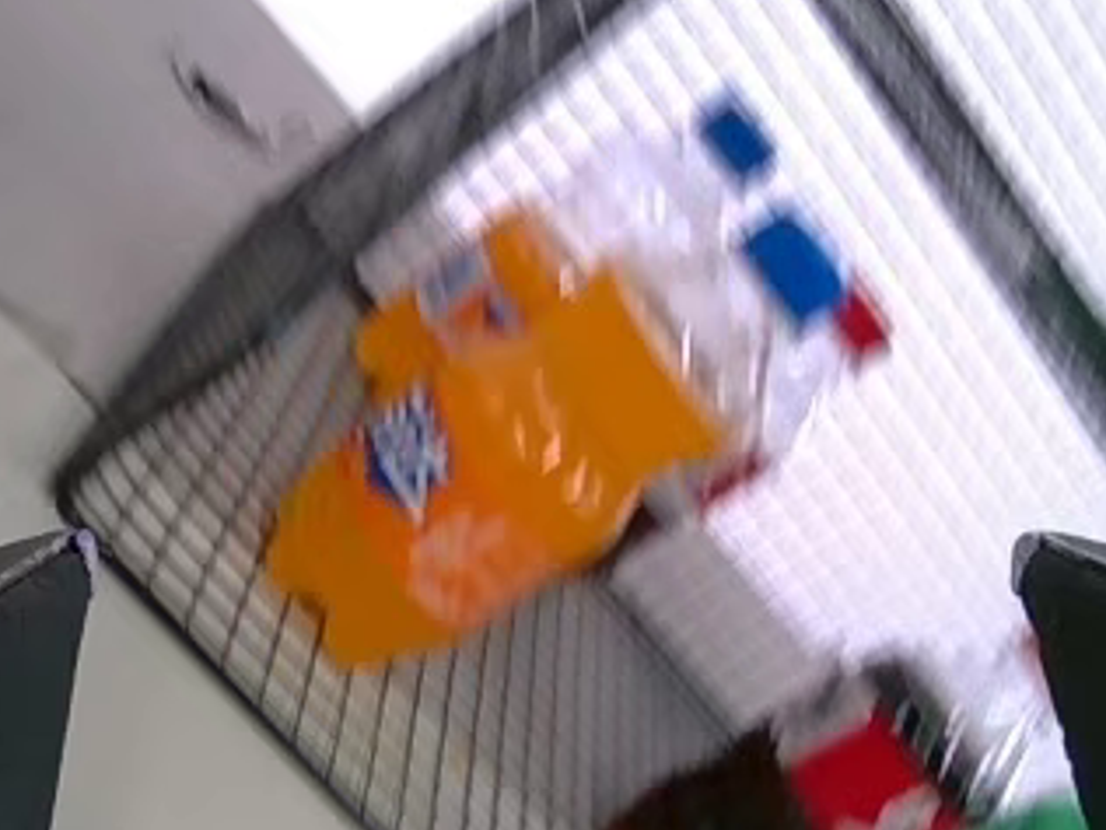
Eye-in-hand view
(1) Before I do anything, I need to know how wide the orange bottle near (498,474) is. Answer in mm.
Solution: 61
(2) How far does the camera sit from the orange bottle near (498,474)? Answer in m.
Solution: 0.338
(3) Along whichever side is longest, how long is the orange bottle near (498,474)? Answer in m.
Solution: 0.112
